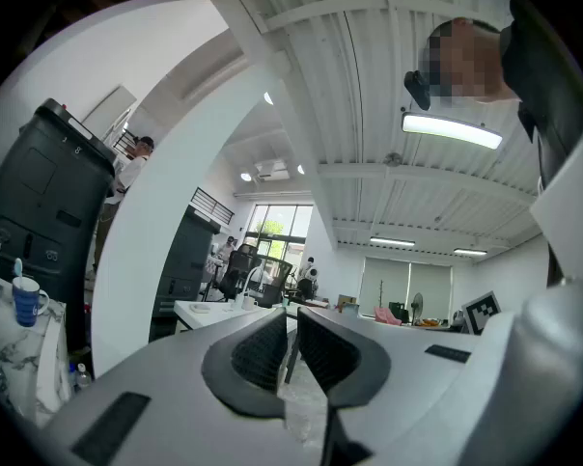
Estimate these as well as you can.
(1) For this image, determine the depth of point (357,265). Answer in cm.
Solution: 474.8 centimeters.
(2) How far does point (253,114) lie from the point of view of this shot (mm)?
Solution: 3608 millimeters.
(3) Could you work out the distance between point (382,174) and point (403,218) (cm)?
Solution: 170.3 centimeters.
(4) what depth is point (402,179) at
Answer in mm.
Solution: 1688 millimeters.
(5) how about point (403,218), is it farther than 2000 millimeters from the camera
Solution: Yes.
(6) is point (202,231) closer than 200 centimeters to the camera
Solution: Yes.
